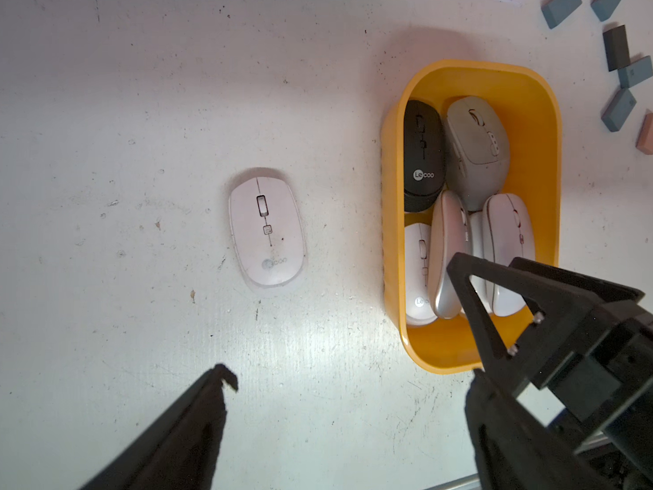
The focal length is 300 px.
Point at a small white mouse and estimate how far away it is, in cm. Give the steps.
Position in the image: (262, 205)
Edge pixels: (254, 178), (280, 288)
Apparent span = sqrt((280 - 254)^2 + (288 - 178)^2) = 113 px
Physical span ≈ 9.0 cm
Distance = focal length * physical span / apparent span = 300 * 9.0 / 113 = 23.9 cm
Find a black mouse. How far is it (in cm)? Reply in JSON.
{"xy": [421, 120], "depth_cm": 28.0}
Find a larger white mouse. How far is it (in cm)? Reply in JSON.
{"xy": [508, 229], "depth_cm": 28.3}
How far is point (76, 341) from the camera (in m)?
0.239
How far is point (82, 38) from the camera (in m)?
0.225
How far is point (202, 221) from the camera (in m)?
0.257
